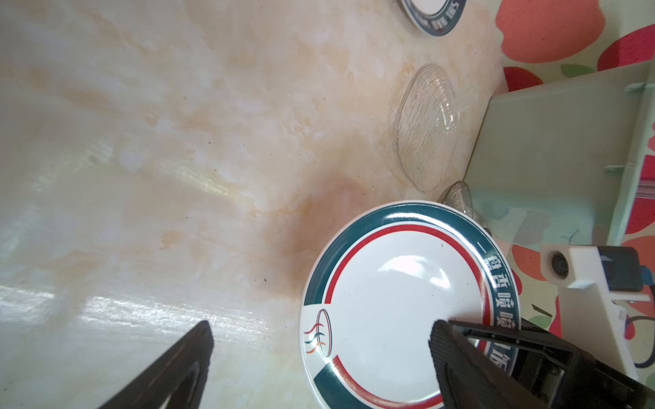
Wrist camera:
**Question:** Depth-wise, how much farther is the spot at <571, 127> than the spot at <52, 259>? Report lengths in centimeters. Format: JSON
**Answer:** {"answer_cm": 20.6}

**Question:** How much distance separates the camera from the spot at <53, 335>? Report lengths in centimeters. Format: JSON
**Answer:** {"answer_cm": 13.3}

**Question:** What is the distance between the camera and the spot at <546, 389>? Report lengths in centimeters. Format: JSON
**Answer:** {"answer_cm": 16.6}

